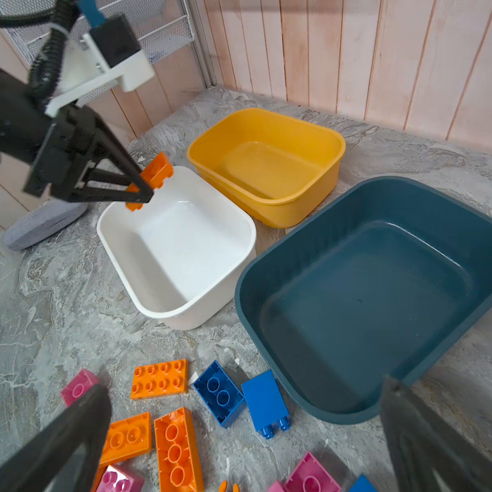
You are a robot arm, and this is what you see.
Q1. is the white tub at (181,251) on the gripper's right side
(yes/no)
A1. no

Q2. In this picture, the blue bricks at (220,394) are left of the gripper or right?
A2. The lateral correction needed for the blue bricks at (220,394) is to the left.

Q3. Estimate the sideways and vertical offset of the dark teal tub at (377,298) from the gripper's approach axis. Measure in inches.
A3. To line the gripper up with the dark teal tub at (377,298) in its own frame, it should move 6.1 in to the right and 4.0 in down.

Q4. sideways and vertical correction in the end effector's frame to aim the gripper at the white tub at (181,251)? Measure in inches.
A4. In the tool frame, pointing the fingers straight at the white tub at (181,251) calls for a shift of 3.4 in to the left and 4.5 in down.

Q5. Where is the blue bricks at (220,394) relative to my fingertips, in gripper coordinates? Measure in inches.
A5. The fingertips will meet the blue bricks at (220,394) after a gripper-frame move of 0.7 in to the left, 6.3 in down and 4.6 in forward.

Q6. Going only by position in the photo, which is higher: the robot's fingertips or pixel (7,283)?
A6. In the photo, pixel (7,283) appears higher than the robot's fingertips.

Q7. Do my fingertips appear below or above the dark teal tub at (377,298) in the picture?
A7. In the picture, the fingertips are below the dark teal tub at (377,298).

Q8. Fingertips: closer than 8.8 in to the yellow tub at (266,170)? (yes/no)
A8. no

